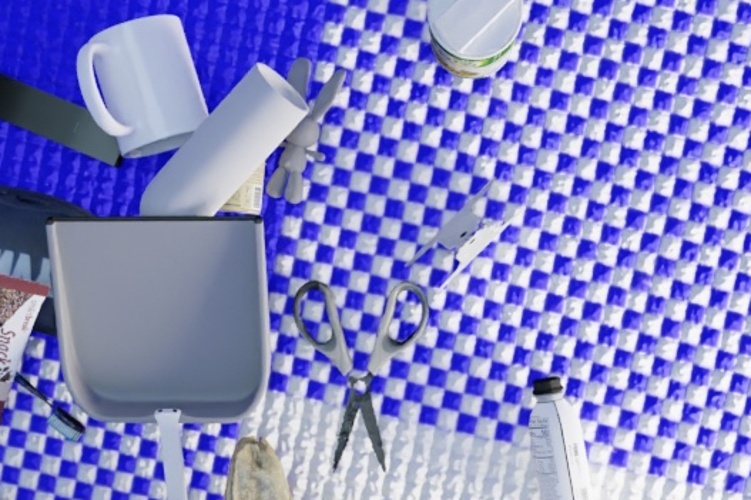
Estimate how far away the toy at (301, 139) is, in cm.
103.0
